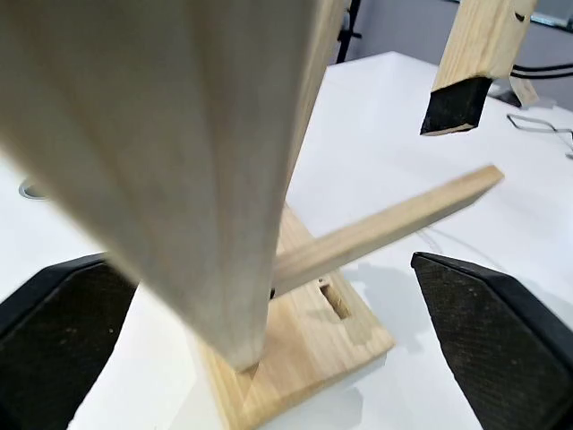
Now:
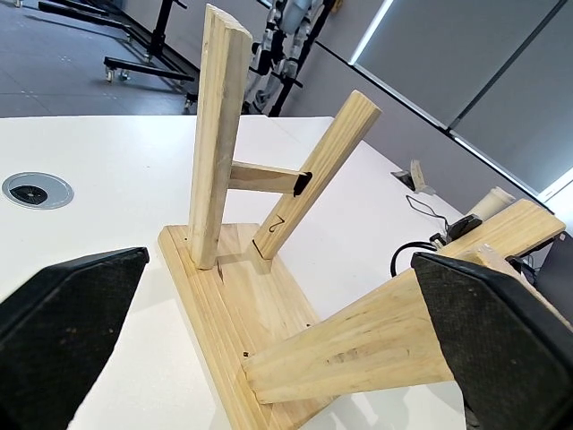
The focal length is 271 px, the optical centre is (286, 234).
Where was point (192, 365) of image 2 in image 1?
[181, 331]
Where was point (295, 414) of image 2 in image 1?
[285, 385]
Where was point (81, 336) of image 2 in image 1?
on the gripper
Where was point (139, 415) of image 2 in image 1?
[114, 381]
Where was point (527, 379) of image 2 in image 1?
on the gripper
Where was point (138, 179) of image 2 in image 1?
hidden
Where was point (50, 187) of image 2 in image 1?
hidden
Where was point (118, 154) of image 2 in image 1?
hidden
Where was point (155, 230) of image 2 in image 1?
hidden
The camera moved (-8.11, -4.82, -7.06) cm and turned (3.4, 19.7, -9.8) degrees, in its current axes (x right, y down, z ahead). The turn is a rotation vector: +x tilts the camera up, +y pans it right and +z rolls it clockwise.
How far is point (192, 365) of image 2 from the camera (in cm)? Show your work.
Same point in image 1: (181, 331)
Lens distortion: small
With the camera's turn undone = (181, 331) rotated by (-3.4, -19.7, 9.8) degrees = (24, 342)
Disparity in x = 24 − 192 = -168 px
Pixels from centre = 24 − 286 = -262 px
Depth = (focal length × move right − pixels from centre × move ahead) / disparity = (271 × (-8.11) − (-262) × (-7.06)) / (-168) = (-2197.81 − 1849.72) / (-168) = -4047.53 / (-168) = 24.1 cm
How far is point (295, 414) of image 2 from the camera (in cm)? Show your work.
Same point in image 1: (285, 385)
Lens distortion: small
With the camera's turn undone = (285, 385) rotated by (-3.4, -19.7, 9.8) degrees = (155, 409)
Disparity in x = 155 − 295 = -140 px
Pixels from centre = 155 − 286 = -131 px
Depth = (focal length × move right − pixels from centre × move ahead) / disparity = (271 × (-8.11) − (-131) × (-7.06)) / (-140) = (-2197.81 − 924.86) / (-140) = -3122.67 / (-140) = 22.3 cm
